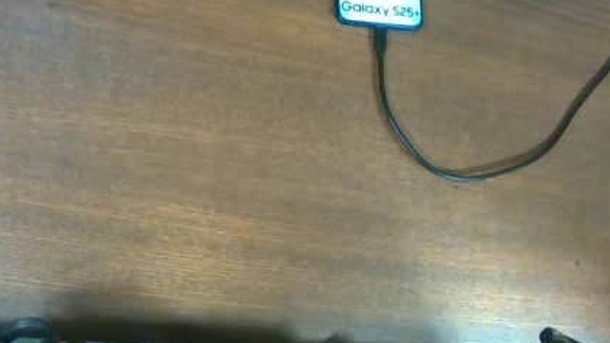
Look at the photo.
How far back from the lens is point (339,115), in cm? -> 38.3 cm
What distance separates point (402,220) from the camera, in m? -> 0.379 m
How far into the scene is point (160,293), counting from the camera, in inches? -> 13.0 in
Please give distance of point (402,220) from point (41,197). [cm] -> 26.6 cm
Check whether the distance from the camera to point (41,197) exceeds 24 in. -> nope
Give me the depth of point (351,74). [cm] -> 39.1 cm
